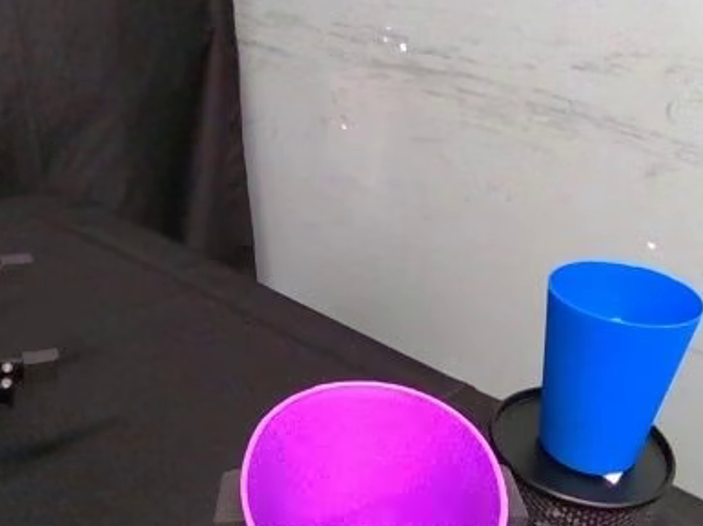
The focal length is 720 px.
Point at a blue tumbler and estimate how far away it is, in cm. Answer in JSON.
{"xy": [612, 341], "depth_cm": 28.3}
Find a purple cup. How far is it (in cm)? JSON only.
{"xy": [374, 492], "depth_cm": 16.9}
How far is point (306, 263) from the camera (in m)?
1.062
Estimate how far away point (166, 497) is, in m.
0.427
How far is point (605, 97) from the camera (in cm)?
67.5
